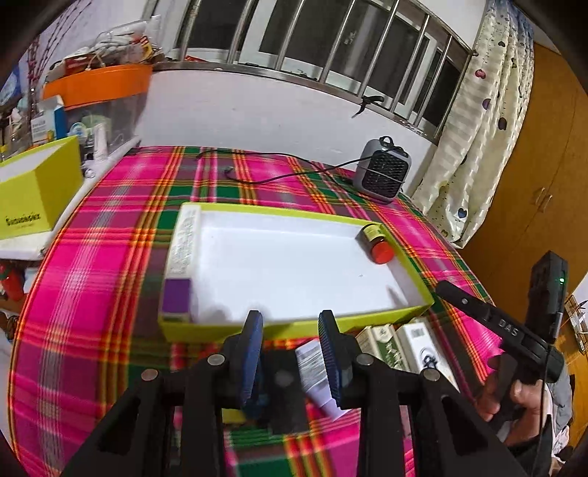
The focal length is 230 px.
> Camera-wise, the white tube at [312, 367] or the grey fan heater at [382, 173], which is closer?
the white tube
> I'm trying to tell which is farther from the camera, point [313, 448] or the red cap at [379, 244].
the red cap at [379, 244]
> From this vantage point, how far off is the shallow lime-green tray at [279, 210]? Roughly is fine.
27cm
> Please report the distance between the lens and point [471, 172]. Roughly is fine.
61cm
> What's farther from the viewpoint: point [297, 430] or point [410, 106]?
point [410, 106]
